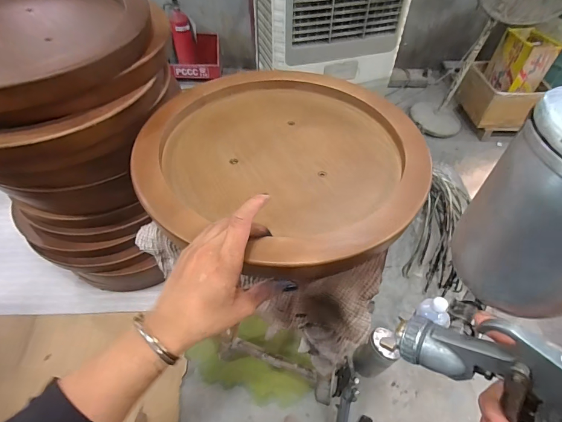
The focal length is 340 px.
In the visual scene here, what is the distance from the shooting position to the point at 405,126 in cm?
53.5

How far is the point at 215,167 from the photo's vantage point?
493 millimetres

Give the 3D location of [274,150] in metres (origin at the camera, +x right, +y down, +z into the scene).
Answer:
(-0.010, -0.093, 0.520)

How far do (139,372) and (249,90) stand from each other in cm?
49.3

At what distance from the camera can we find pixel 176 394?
807 mm

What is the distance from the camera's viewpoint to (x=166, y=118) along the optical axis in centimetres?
54.7

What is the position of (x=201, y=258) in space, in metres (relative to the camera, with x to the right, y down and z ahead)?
(-0.075, 0.045, 0.321)

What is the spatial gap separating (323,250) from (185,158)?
254 mm

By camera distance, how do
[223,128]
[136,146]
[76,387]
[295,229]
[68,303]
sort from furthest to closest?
[68,303] > [223,128] > [136,146] > [295,229] > [76,387]

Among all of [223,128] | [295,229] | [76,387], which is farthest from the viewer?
[223,128]

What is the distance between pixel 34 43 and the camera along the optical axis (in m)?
0.56

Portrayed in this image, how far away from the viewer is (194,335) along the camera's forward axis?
1.028 ft

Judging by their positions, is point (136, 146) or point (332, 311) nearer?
point (332, 311)

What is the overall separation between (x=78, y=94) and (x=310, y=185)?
0.37m

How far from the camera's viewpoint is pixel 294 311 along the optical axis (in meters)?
0.45

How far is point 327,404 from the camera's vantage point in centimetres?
78.0

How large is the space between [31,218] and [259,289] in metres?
0.72

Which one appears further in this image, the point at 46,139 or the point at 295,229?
the point at 46,139

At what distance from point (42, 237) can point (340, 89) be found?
76.2 cm

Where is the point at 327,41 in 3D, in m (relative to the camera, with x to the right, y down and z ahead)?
(0.247, -0.890, 1.800)

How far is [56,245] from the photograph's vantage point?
82.0 centimetres

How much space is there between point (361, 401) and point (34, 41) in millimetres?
964

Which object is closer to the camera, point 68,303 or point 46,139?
point 46,139
